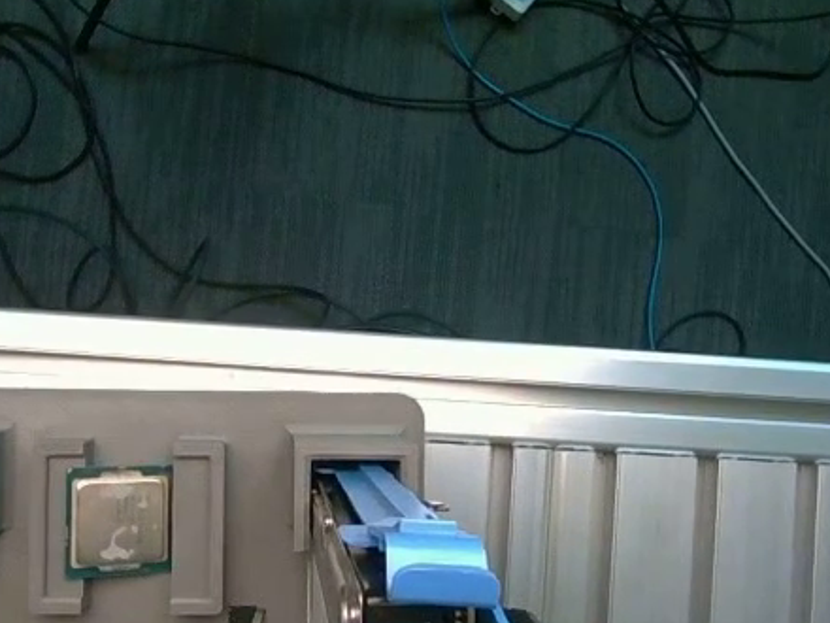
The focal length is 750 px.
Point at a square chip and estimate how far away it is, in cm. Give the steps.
Pixel: (117, 508)
Endpoints: (117, 469), (117, 572)
Size in pixels = 572 - 469 = 103 px
Actual size ≈ 3.6 cm
Depth = focal length × actual size / size in pixels = 750 × 3.6 / 103 = 26.2 cm
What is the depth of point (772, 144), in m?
1.163
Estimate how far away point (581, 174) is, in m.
1.150
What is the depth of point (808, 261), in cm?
116.4
